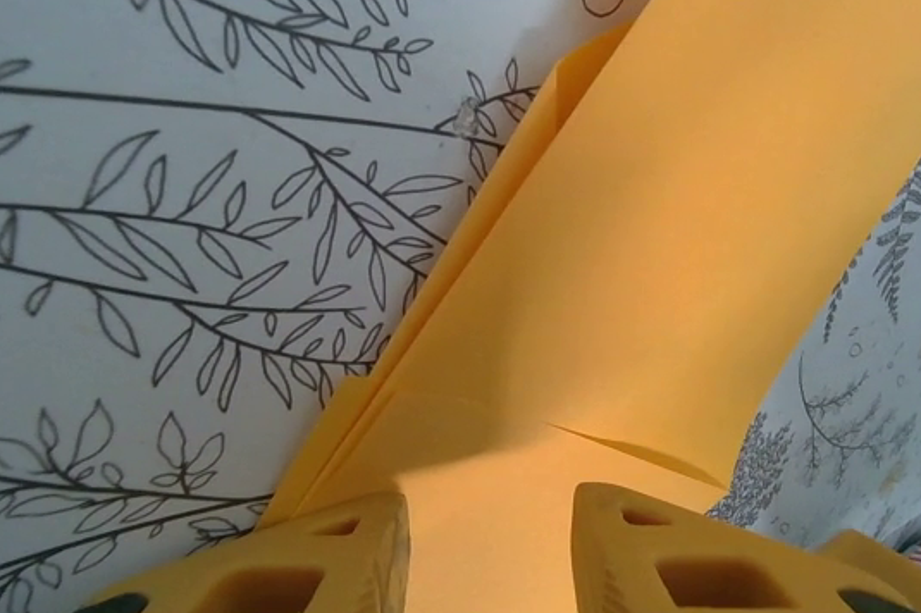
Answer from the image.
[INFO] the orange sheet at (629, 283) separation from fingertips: 4.0 centimeters
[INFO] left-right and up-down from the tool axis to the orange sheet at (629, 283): 2.1 centimeters to the right / 2.6 centimeters up
